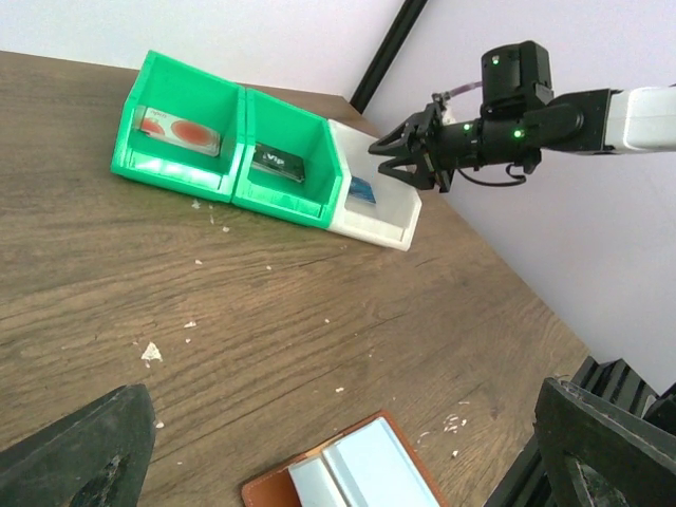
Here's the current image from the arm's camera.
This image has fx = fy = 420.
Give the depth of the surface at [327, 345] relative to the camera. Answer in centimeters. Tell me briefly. It's 41.8 centimeters away.
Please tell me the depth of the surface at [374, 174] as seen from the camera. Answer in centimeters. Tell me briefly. 67.0 centimeters from the camera.
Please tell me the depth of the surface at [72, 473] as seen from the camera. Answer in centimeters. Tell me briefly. Roughly 6.8 centimeters from the viewpoint.
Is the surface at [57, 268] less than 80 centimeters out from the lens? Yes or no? Yes.
